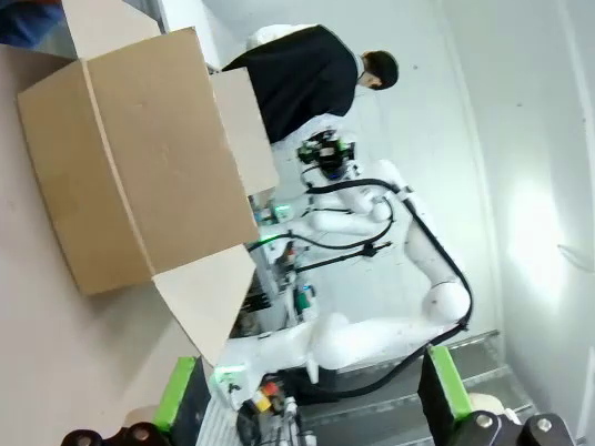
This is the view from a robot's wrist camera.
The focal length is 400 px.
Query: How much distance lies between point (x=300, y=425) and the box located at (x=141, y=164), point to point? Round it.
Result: 125 centimetres
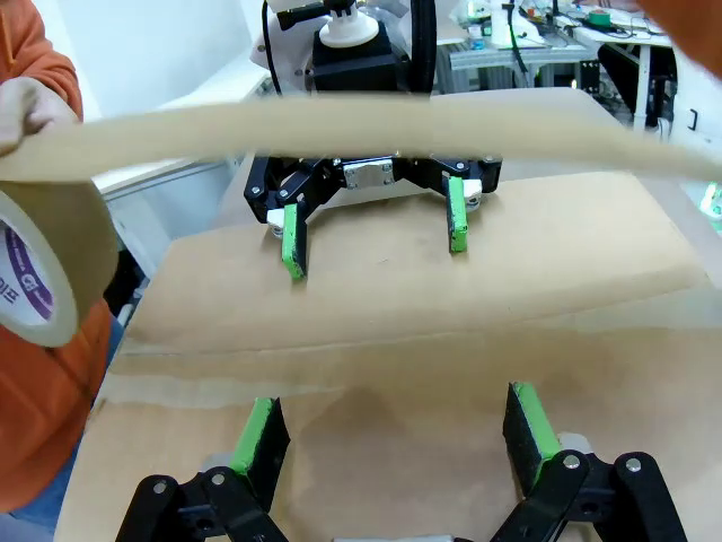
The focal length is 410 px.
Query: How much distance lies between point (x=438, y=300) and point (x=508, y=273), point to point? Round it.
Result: 4 centimetres
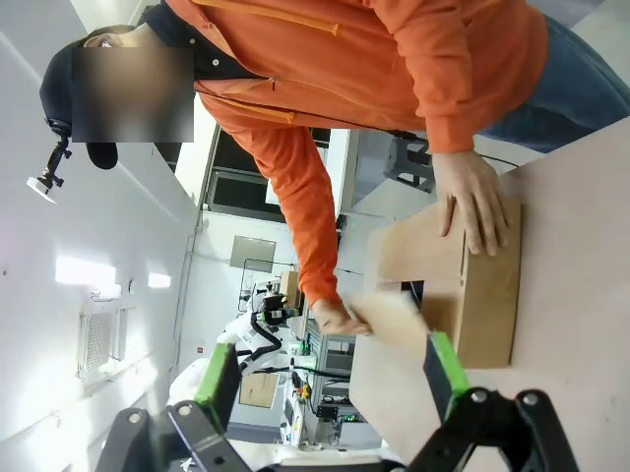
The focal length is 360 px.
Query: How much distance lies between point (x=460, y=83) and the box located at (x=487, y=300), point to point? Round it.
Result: 29 centimetres
